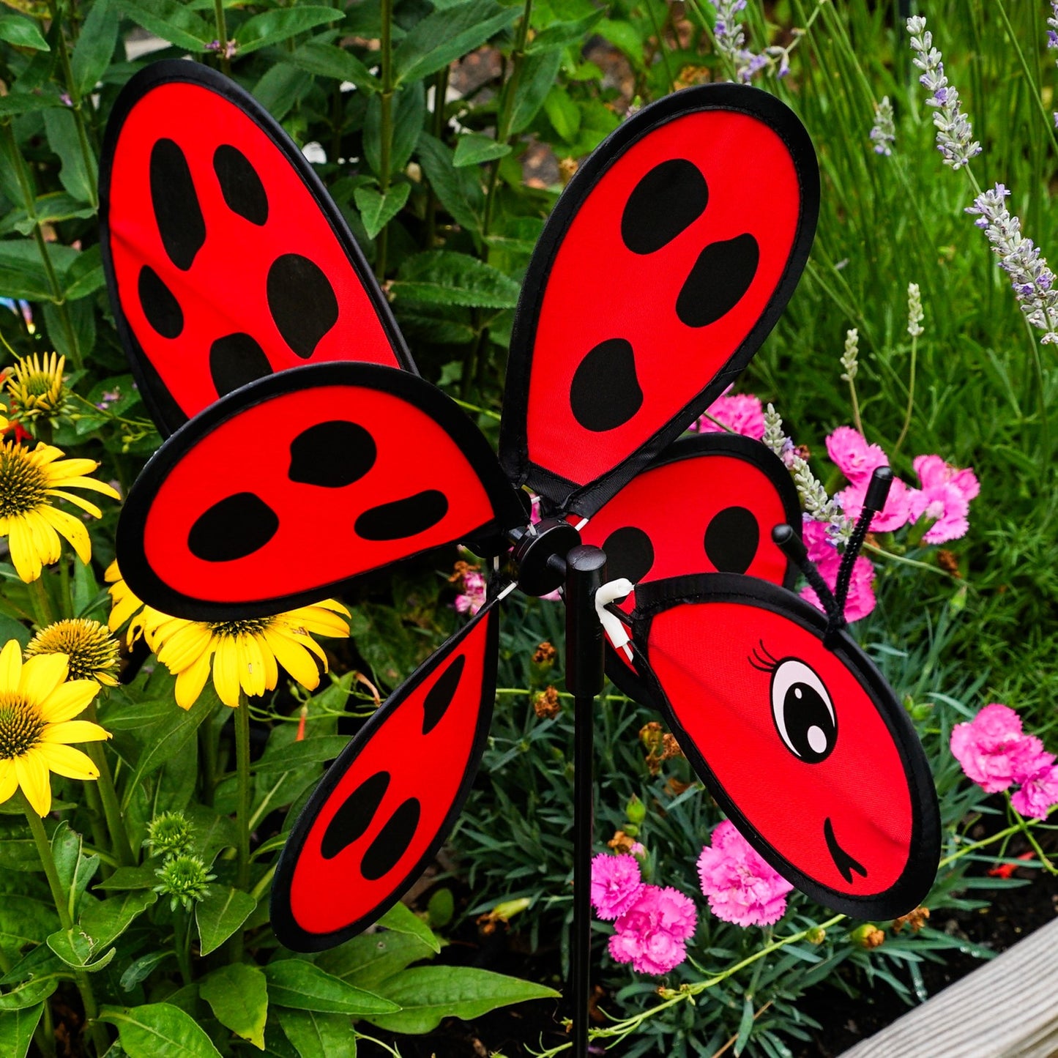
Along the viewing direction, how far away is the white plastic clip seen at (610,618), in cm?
58.7
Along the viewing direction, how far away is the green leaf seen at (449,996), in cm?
79.8
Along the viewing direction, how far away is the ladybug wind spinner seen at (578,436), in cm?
62.2
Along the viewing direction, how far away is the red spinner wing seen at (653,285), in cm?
61.8
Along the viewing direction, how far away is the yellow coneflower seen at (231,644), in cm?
65.5
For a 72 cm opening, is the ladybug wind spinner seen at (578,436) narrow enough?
Yes.
